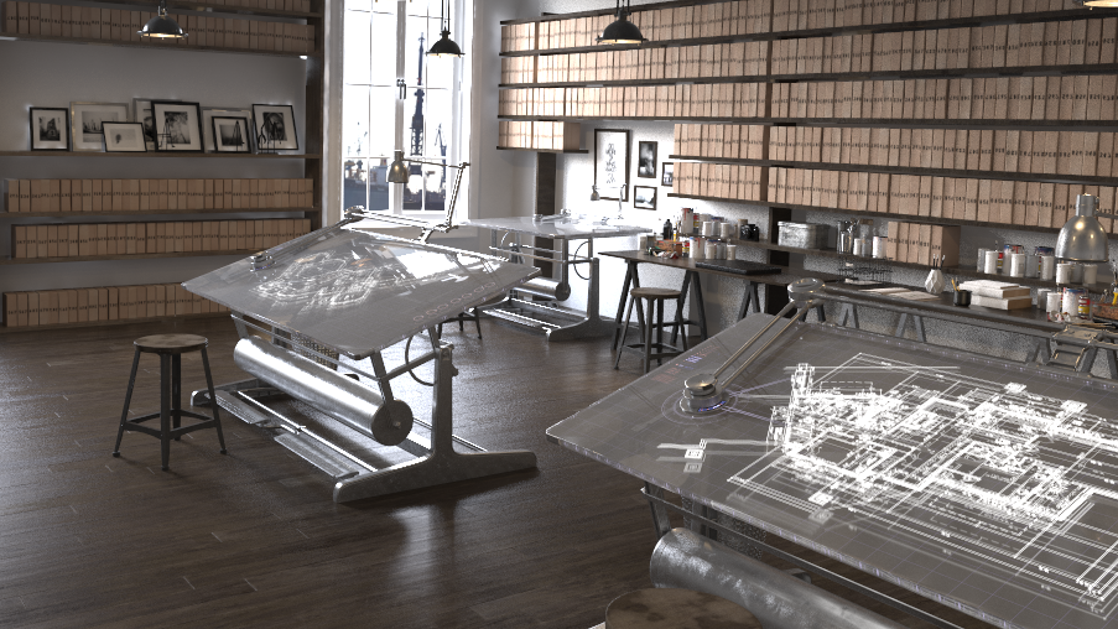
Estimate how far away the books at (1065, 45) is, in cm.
555.0
